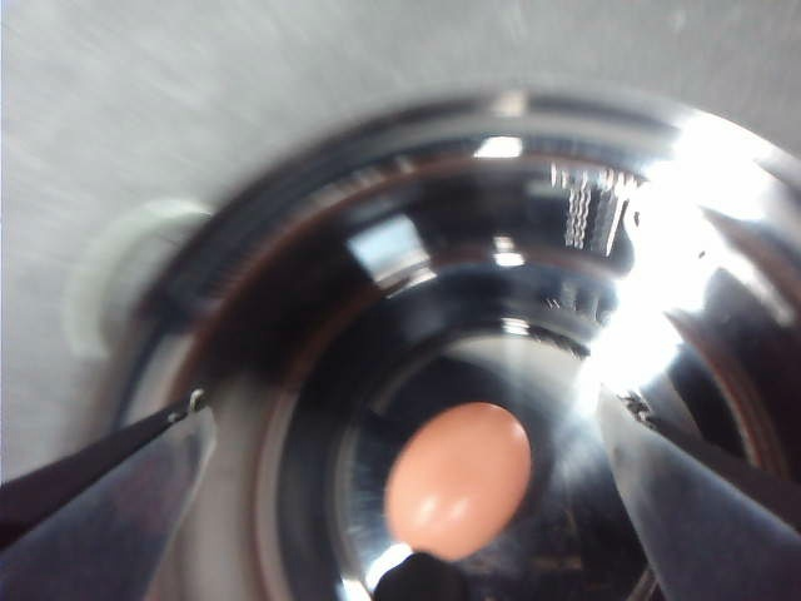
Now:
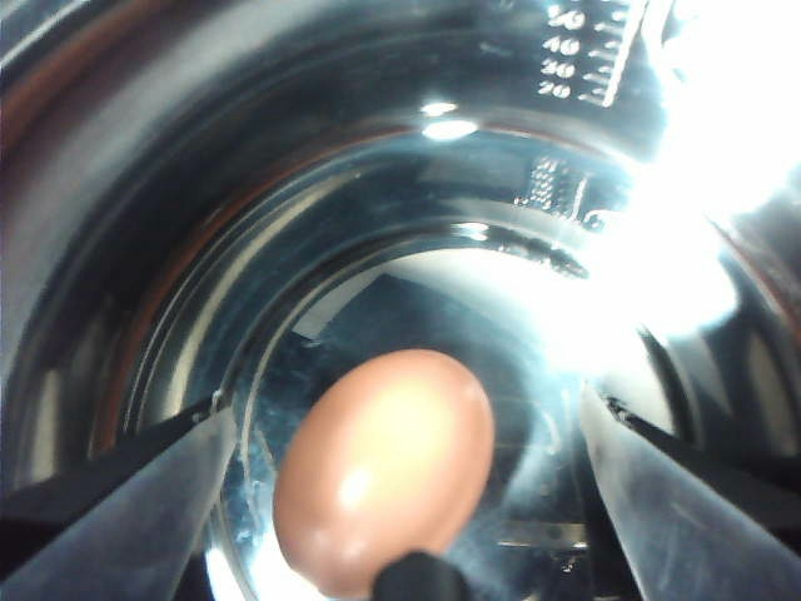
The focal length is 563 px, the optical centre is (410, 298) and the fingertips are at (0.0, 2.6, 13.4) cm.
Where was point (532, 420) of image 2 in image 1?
[557, 456]
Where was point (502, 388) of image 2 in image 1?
[536, 433]
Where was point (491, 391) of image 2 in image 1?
[528, 433]
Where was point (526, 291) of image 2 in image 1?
[553, 369]
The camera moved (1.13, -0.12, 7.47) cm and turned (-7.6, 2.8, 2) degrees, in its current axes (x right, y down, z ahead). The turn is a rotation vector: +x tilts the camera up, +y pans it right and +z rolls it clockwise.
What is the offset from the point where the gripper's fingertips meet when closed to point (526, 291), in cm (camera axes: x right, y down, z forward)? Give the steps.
Match in image 1: (553, 369)
Lens distortion: small
Without the rotation = (553, 369) rotated by (7.6, -2.8, -2) degrees = (524, 289)
Disparity in x = 524 - 526 = -2 px, too small to triangulate
Depth: about 17.6 cm
Right of the camera = (x - centre x) * depth / focal length = (526 - 410) * 17.6 / 563 = 3.6 cm
Down from the camera = (y - centre y) * depth / focal length = (291 - 298) * 17.6 / 563 = -0.2 cm
Offset = (right, down, depth) - fingertips = (3.6, -0.2, 17.6) - (0.0, 2.6, 13.4) = (3.6, -2.8, 4.2) cm
Would closing now pinch that exact spot? no
